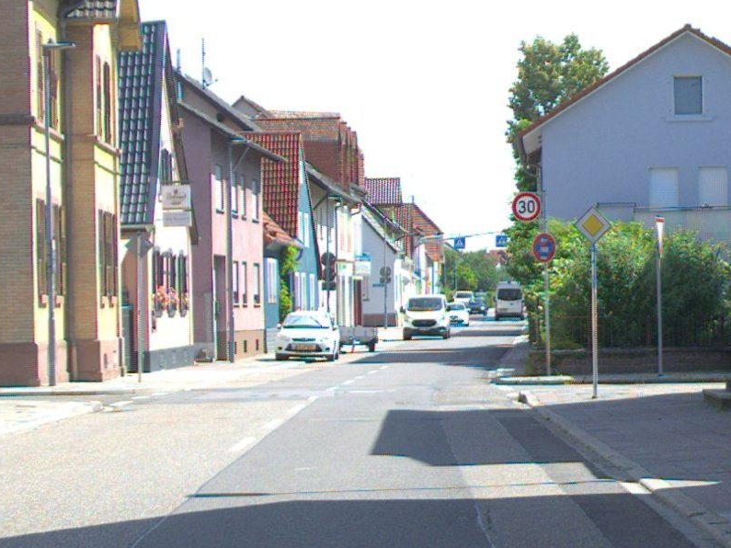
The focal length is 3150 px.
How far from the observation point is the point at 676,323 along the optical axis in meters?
63.4

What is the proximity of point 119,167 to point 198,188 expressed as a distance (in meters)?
12.3

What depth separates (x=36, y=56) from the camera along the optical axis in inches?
2353

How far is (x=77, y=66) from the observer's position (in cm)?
6365

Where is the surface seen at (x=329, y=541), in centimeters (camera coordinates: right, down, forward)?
(-23, 165, 1967)

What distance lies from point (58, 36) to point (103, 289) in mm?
7890

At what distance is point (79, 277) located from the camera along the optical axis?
5976cm

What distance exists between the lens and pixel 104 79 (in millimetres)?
66246

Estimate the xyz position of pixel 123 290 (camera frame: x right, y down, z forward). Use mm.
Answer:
(-5043, 330, 66227)

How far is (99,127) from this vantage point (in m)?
66.2

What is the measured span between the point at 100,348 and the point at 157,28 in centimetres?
951

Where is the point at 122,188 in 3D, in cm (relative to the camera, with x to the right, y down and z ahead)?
(-506, -175, 6627)

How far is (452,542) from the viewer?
19457 mm

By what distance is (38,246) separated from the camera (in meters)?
59.7

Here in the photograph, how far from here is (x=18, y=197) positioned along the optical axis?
59.7m
